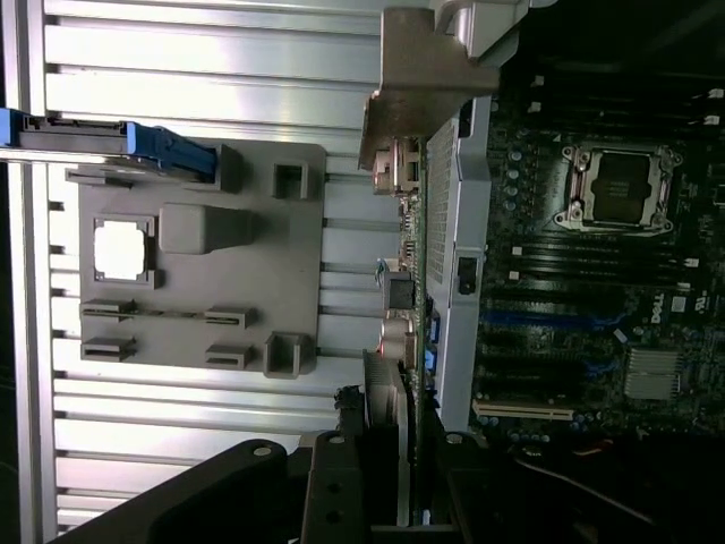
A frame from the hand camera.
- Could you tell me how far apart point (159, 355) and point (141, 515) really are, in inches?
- 14.4 in
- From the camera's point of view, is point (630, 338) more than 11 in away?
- yes
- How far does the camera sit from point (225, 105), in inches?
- 15.4 in
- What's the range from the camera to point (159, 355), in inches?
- 16.2 in
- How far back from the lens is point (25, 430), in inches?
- 17.0 in
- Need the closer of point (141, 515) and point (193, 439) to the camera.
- point (141, 515)
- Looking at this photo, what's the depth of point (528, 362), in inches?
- 15.6 in
